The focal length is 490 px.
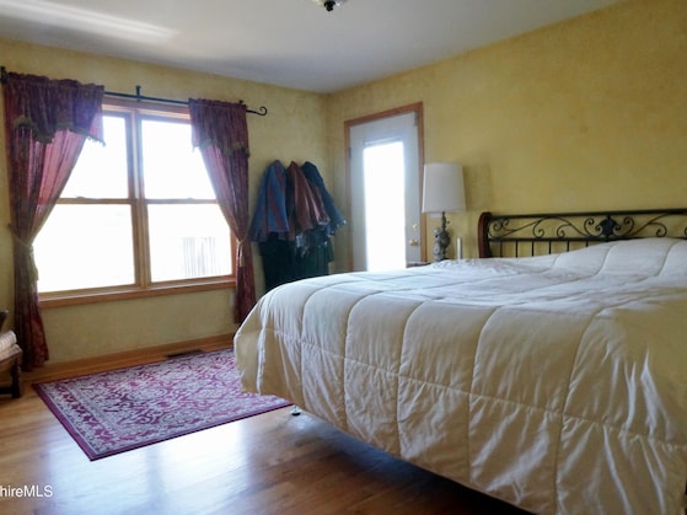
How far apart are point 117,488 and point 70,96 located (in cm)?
277

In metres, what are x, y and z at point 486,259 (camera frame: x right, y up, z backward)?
(0.92, -0.02, -3.17)

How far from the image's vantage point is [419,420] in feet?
5.54

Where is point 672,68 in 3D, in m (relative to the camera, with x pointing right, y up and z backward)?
(1.83, 1.05, -2.70)

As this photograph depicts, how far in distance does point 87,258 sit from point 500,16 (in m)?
3.37

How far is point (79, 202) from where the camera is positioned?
12.1 ft

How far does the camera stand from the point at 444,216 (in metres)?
3.87

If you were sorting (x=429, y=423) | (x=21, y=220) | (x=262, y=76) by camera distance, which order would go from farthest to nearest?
(x=262, y=76) > (x=21, y=220) > (x=429, y=423)

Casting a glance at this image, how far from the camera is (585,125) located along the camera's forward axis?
10.1ft

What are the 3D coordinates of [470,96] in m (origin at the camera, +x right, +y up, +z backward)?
(0.97, 1.23, -3.74)

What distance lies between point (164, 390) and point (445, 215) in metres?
2.43

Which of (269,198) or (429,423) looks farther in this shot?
(269,198)

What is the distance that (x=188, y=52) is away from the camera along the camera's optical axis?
146 inches

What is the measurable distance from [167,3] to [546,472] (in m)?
3.02

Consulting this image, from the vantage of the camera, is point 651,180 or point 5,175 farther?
point 5,175

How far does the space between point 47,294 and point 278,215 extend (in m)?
1.84

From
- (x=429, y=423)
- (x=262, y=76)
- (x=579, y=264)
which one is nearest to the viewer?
(x=429, y=423)

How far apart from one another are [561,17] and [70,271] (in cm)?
381

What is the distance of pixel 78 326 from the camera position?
144 inches

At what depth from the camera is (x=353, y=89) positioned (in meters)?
4.73

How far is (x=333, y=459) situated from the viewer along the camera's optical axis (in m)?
2.16

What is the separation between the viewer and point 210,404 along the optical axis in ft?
9.34

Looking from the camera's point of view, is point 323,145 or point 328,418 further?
point 323,145
